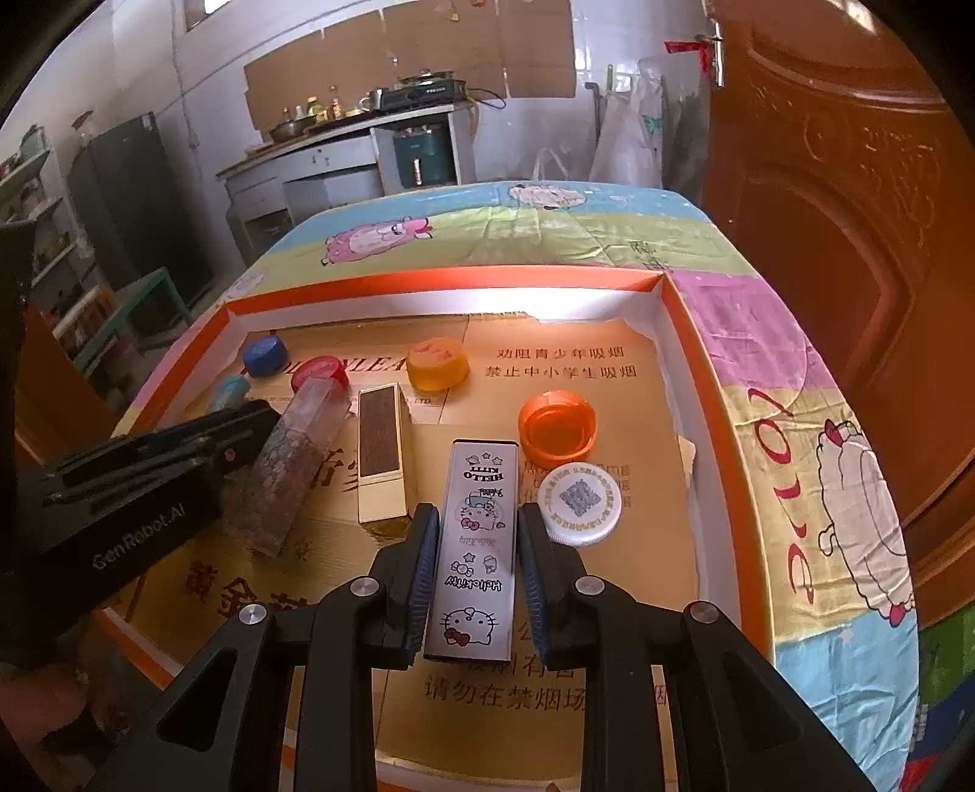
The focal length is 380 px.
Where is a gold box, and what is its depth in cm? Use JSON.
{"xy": [381, 454], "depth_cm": 13.1}
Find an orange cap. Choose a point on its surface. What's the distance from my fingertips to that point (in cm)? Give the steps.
Where the fingertips would meet: pixel (484, 520), depth ~ 12.9 cm
Orange cap: pixel (556, 425), depth ~ 14.3 cm
Forward = object depth - fingertip depth = 14.3 - 12.9 = 1.4 cm
Right of the fingertips ~ 2.8 cm
Down from the fingertips ~ -3.3 cm
Straight-line distance = sqrt(forward**2 + right**2 + down**2) = sqrt(1.4**2 + 2.8**2 + (-3.3)**2) = 4.5 cm
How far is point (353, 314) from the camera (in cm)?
22.4
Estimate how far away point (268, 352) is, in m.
0.203
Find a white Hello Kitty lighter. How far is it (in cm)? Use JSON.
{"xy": [479, 549], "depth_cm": 11.1}
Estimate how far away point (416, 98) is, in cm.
101.4
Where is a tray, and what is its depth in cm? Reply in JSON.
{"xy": [695, 342], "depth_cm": 14.3}
